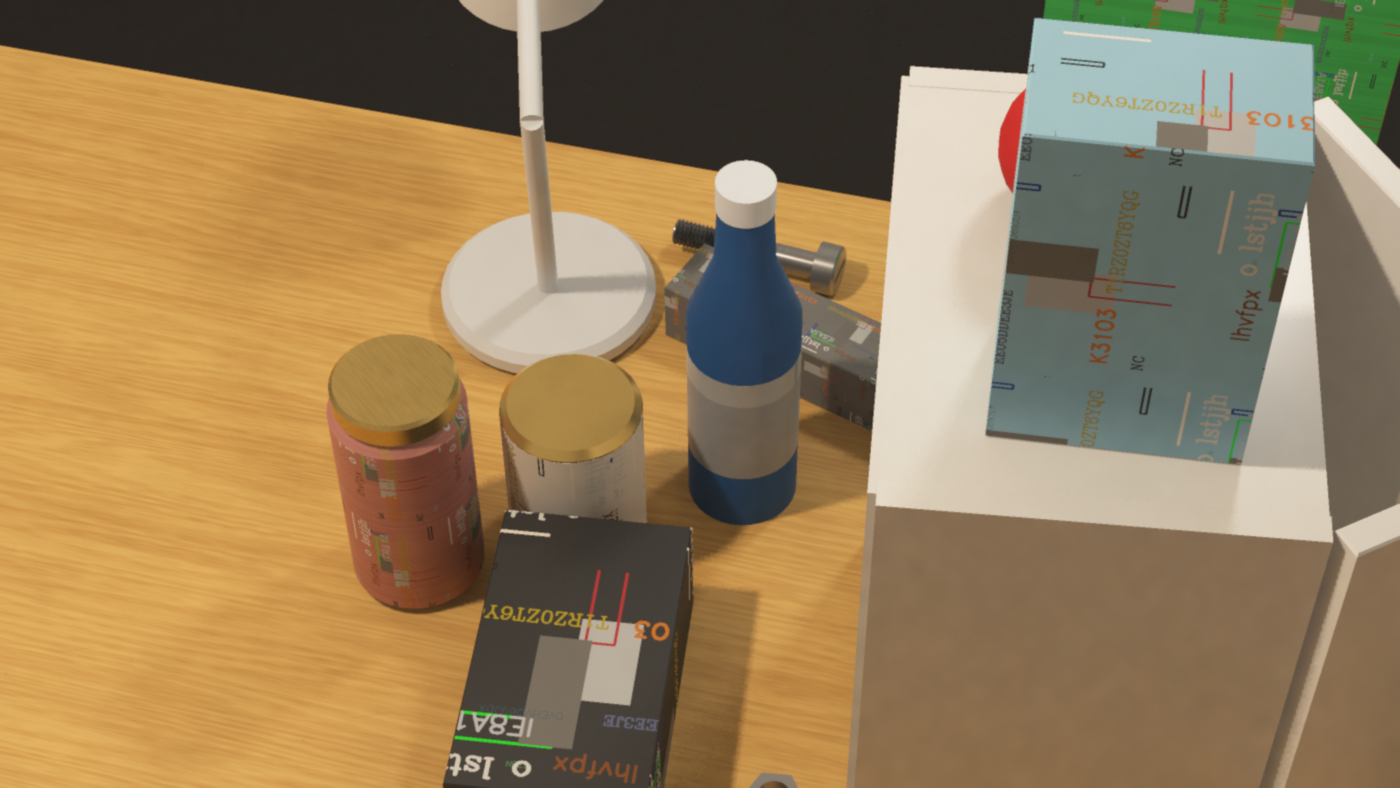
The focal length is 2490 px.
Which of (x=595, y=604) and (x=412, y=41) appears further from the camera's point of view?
(x=412, y=41)

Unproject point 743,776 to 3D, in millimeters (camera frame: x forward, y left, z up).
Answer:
(1257, -22, -193)

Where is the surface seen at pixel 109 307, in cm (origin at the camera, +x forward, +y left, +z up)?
(147.5, 35.0, 5.1)

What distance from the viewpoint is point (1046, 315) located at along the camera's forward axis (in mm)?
912

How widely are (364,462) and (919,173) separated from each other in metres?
0.335

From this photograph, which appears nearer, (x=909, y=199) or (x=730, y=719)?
(x=909, y=199)

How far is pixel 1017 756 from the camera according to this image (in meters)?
1.061

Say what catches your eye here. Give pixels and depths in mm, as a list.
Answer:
- bottle (743, 359): 1262 mm
- bolt (792, 258): 1468 mm

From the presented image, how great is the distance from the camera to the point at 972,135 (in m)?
1.081

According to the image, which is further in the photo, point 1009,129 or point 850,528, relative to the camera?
point 850,528

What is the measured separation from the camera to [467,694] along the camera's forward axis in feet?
3.970

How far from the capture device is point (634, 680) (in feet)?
3.986

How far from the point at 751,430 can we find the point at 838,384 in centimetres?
10.7

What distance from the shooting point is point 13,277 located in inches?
58.71

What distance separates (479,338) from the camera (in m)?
1.433

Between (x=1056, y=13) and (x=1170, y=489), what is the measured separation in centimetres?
43.4

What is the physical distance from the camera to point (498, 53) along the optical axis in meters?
2.778

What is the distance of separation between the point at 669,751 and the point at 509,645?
10.3cm
